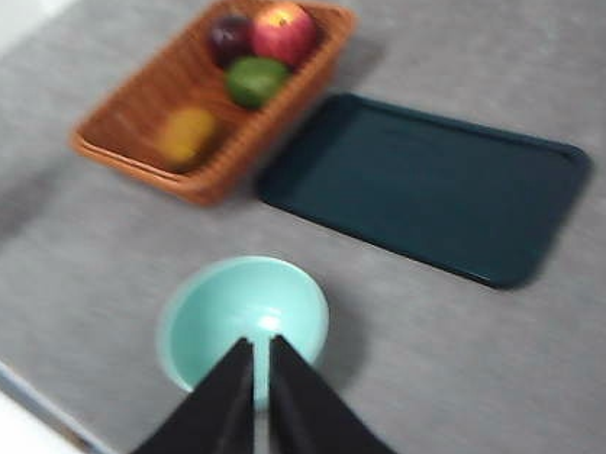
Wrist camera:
Estimate the actual length of the flat dark rectangular tray located at column 425, row 186.
Answer:
26.7 cm.
Guess how far the flat dark rectangular tray located at column 425, row 186 is from the lens.
Answer:
58.4 cm.
